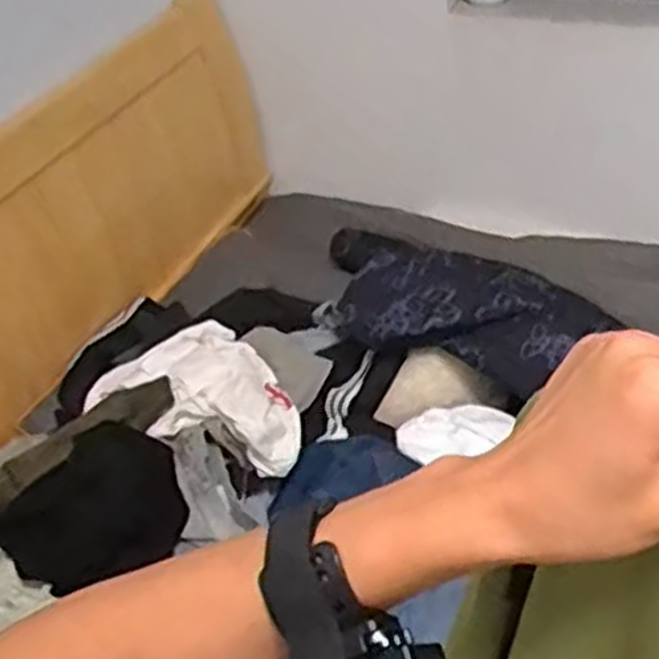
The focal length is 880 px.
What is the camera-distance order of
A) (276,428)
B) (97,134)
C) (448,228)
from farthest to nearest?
(448,228) → (97,134) → (276,428)

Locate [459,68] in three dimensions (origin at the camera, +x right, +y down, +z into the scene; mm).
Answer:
(282, -568, 1896)

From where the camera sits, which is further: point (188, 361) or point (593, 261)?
point (593, 261)

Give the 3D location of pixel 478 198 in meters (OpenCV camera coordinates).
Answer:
(0.349, -0.308, 2.051)

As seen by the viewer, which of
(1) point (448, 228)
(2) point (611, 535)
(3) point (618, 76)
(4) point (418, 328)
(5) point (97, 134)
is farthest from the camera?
(1) point (448, 228)

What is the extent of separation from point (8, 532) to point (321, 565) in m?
0.975

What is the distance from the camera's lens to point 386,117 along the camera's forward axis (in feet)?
6.341

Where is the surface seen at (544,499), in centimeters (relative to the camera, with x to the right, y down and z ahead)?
(8.1, 6.4, 33.1)

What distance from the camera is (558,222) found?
2.065 m

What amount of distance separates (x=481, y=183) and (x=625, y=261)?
37.9 cm

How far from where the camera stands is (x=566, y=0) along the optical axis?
5.929 ft

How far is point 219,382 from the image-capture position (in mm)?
1440

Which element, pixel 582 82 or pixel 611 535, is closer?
pixel 611 535

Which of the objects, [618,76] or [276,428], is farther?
[618,76]

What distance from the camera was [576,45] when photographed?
1866mm

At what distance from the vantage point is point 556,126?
1970 mm

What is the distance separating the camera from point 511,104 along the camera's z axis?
6.414 ft

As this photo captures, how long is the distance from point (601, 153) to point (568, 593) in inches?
68.35

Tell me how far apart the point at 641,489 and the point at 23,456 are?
1203 mm

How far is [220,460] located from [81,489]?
217 millimetres

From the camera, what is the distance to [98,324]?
1780 mm

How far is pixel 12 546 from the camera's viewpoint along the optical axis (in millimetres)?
1221

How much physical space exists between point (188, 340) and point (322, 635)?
1205 mm
